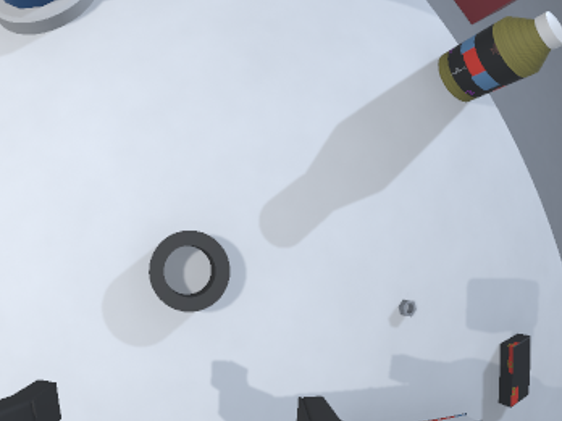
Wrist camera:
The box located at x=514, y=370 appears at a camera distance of 31.1 cm.
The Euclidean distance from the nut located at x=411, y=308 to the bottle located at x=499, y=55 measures 23.1 cm.
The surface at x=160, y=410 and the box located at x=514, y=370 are 34.2 cm apart.
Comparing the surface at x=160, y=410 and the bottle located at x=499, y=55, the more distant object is the bottle located at x=499, y=55.
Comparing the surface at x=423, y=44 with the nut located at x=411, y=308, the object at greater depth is the surface at x=423, y=44.
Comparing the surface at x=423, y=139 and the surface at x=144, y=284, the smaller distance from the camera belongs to the surface at x=144, y=284.
